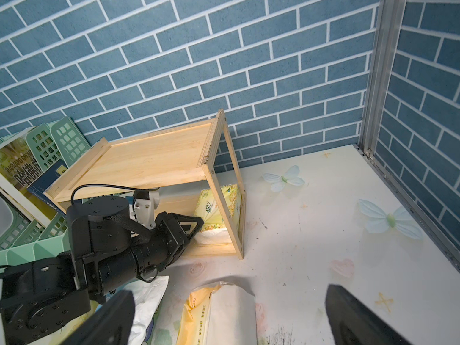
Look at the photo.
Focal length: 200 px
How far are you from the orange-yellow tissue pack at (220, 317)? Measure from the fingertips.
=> 10 in.
